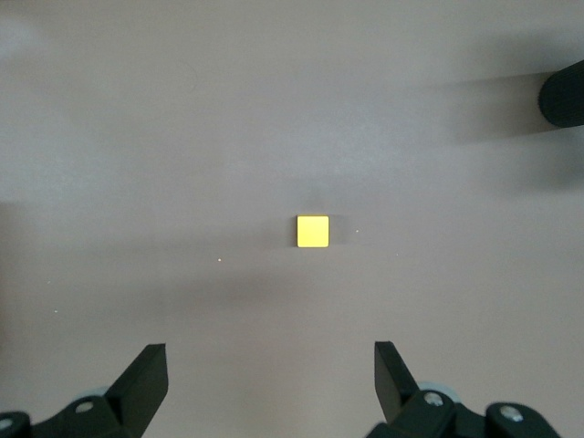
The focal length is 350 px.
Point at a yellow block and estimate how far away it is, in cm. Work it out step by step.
Position in the image: (313, 227)
Opposite edges: (297, 231), (328, 231)
Apparent size = 328 - 297 = 31 px
Physical size ≈ 4.9 cm
Distance from the camera = focal length · physical size / apparent size = 350 · 4.9 / 31 = 55.3 cm
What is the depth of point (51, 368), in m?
0.651
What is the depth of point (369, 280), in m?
0.624
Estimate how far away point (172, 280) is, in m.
0.629
